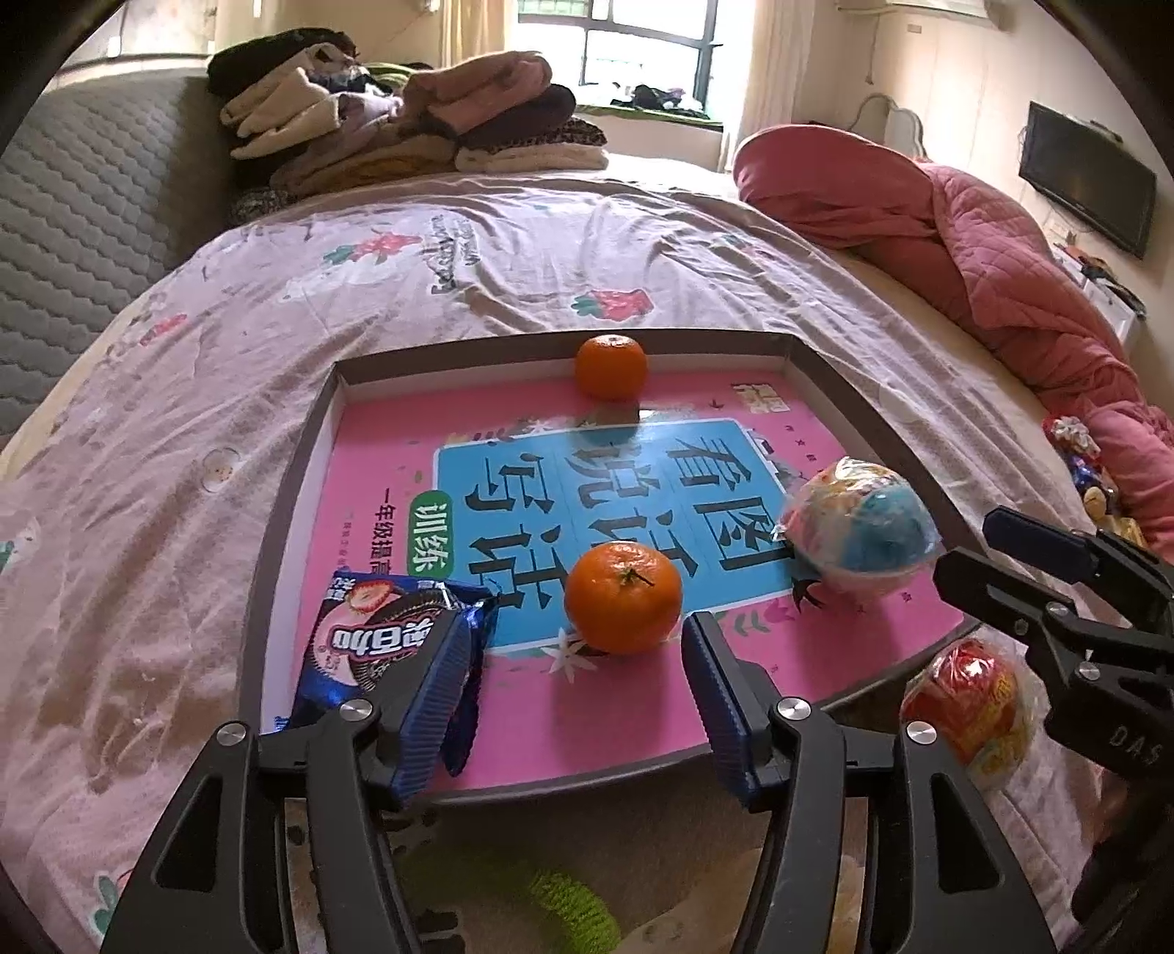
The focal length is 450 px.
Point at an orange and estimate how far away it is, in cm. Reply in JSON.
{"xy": [622, 599], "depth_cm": 13.5}
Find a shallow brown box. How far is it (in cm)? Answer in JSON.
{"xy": [294, 485], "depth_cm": 16.9}
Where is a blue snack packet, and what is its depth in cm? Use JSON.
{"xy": [382, 639], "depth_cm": 12.3}
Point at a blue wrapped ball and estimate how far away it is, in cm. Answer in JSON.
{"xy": [859, 525], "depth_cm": 13.8}
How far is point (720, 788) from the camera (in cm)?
12.0
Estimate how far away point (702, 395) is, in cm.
26.0
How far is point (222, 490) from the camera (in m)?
0.18
